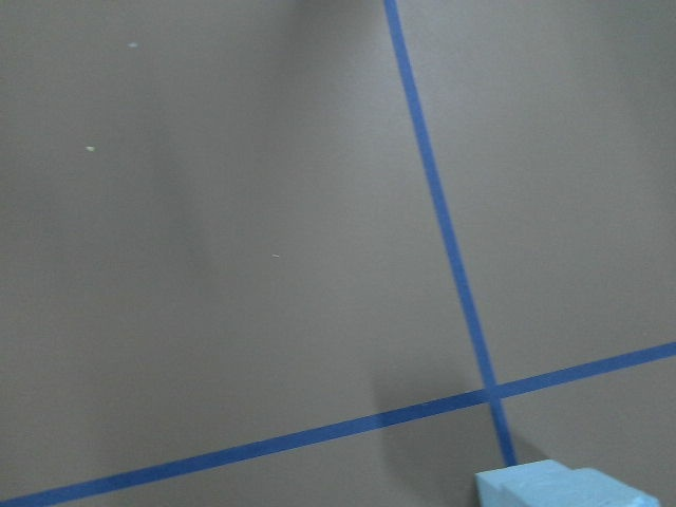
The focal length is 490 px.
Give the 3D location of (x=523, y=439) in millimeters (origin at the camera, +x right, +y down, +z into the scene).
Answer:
(136, 135, 359)

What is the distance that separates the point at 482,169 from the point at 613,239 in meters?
0.118

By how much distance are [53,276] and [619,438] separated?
1.404 ft

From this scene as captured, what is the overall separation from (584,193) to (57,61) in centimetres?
41.2

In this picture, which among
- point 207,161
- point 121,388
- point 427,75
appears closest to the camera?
point 121,388

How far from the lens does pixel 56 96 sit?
35.4cm

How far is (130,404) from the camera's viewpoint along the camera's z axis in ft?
1.100

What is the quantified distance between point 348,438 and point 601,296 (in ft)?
0.728

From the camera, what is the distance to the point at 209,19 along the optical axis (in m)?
0.373

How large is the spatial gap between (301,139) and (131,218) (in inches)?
5.34

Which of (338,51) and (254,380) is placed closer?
(254,380)

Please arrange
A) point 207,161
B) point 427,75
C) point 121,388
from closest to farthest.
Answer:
1. point 121,388
2. point 207,161
3. point 427,75

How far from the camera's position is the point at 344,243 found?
1.191ft

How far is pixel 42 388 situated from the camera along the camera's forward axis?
33.1cm

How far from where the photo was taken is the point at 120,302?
0.343m

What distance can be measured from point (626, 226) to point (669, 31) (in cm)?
17.7

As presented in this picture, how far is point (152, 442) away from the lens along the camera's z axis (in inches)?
13.14

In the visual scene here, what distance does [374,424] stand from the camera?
0.350 metres

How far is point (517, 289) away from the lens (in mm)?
372

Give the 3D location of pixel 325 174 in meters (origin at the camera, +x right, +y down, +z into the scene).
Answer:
(-0.009, -0.061, 0.368)

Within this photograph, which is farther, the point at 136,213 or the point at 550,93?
the point at 550,93

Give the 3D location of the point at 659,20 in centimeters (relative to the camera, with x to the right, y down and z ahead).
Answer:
(27.2, -19.9, 41.2)

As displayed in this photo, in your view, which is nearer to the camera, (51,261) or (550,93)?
(51,261)
